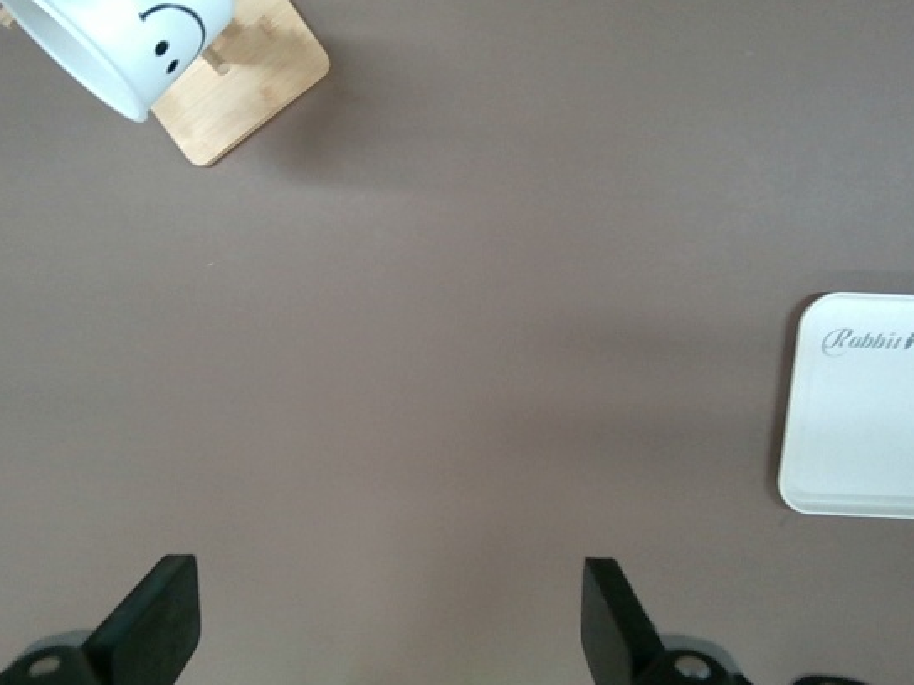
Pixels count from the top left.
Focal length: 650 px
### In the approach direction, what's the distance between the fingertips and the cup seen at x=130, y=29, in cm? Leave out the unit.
17.7

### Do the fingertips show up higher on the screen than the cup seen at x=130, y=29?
no

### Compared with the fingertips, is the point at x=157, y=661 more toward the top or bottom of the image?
bottom

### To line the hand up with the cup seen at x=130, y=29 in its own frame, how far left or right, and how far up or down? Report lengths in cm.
14.1 left, 20.6 up

